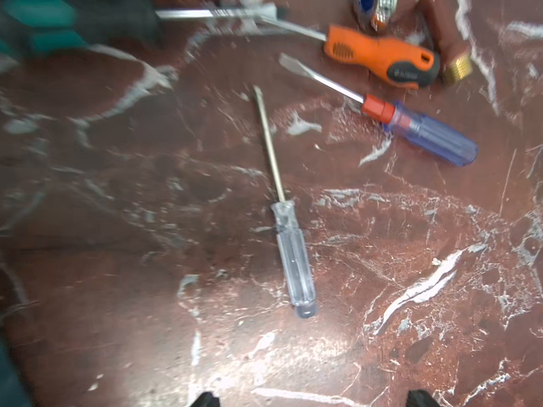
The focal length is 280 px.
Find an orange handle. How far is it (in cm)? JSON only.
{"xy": [403, 63], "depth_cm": 19.3}
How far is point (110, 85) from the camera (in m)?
0.16
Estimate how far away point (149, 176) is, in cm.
16.9
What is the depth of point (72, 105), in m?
0.16
